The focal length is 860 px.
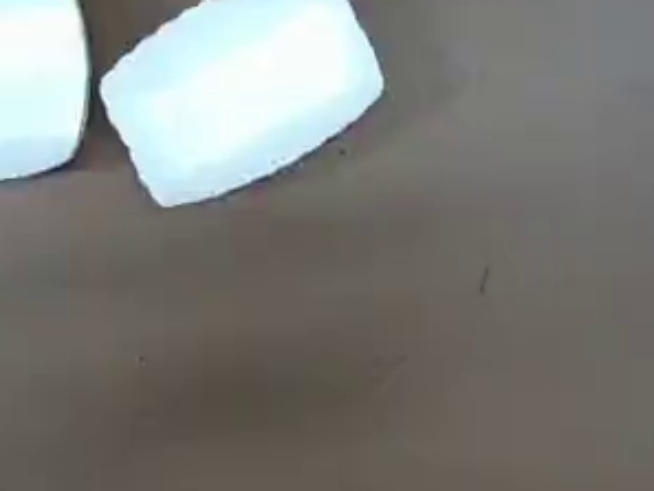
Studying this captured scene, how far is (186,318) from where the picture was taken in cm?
47.3

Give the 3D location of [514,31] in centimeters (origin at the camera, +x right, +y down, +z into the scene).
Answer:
(9.6, -11.0, 43.6)

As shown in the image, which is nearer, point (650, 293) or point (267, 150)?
point (267, 150)

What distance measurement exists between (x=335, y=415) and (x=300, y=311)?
0.198ft

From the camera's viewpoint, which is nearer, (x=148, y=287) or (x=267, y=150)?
(x=267, y=150)

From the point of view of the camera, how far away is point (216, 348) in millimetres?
473

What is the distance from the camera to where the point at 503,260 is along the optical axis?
17.75 inches

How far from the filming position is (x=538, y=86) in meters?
0.438

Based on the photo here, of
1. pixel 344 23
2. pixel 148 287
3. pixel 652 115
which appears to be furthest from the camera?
pixel 148 287

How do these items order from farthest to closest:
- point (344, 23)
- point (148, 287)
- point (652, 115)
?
point (148, 287) → point (652, 115) → point (344, 23)

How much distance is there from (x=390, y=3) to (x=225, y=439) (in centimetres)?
25.4

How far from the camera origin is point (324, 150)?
45.4 cm

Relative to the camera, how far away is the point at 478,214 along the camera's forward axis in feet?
1.475

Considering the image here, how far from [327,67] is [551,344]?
0.188 m

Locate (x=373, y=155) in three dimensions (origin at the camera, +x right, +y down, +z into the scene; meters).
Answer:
(0.024, -0.048, 0.452)

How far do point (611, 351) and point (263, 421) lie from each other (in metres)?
0.190

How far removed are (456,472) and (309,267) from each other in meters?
0.137

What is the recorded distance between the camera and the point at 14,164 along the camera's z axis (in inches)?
17.15

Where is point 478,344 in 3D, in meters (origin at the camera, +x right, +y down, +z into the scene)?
(0.081, 0.053, 0.458)

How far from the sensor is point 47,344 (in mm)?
484

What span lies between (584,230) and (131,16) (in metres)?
0.266

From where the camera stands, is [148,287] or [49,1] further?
[148,287]

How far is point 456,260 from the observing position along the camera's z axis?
454 mm
